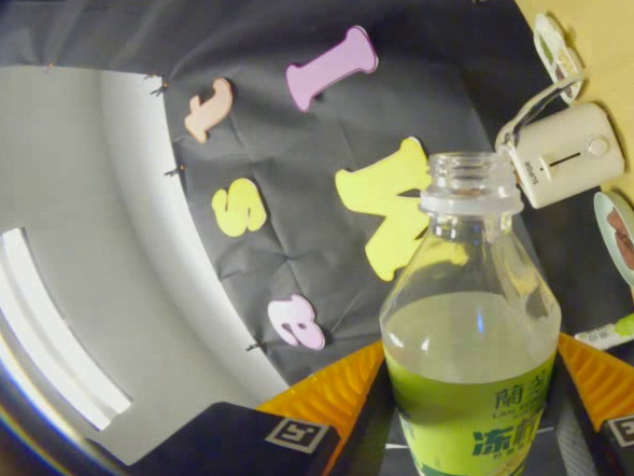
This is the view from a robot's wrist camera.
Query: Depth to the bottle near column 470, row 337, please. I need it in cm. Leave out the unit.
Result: 9.2
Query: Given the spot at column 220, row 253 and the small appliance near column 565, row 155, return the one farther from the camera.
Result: spot at column 220, row 253
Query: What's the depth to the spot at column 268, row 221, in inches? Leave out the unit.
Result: 43.3
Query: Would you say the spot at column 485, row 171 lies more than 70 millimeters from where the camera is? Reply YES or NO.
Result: YES
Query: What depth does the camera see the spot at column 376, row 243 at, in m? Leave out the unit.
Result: 0.905
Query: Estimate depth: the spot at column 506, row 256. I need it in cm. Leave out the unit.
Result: 9.4
